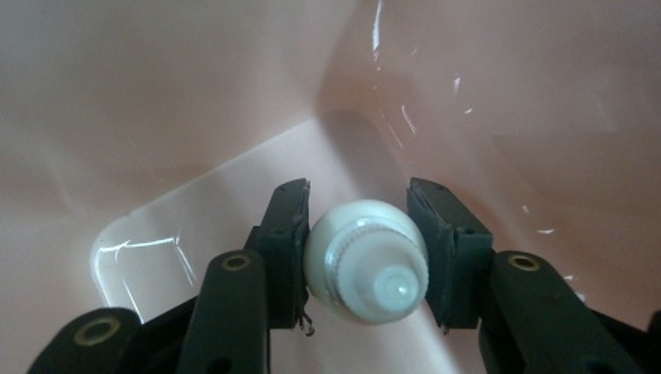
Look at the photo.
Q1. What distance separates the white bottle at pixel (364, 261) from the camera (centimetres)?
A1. About 7.3 centimetres.

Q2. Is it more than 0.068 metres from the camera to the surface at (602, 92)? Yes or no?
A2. Yes.

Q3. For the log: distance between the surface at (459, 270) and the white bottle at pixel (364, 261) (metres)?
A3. About 0.021 metres.

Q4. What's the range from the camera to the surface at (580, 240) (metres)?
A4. About 0.154 metres.

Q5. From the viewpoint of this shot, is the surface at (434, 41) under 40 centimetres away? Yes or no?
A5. Yes.

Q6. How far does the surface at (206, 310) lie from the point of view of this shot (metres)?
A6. About 0.056 metres.

